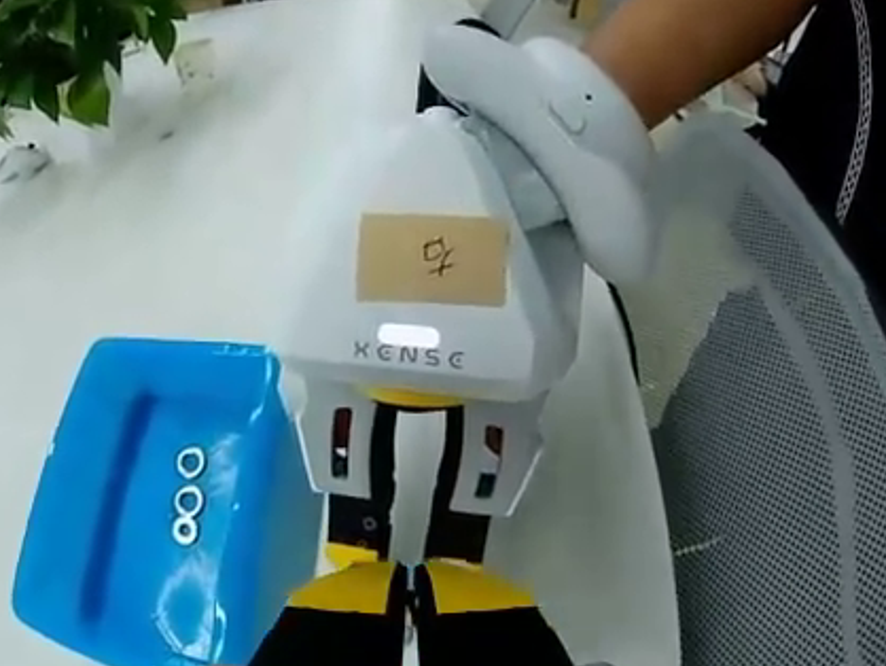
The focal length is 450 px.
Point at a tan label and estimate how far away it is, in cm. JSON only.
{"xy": [414, 257], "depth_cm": 7.6}
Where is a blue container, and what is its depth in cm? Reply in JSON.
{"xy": [160, 603], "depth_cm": 18.3}
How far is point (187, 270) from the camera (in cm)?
32.4
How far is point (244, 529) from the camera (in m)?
0.178
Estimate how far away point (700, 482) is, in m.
0.262
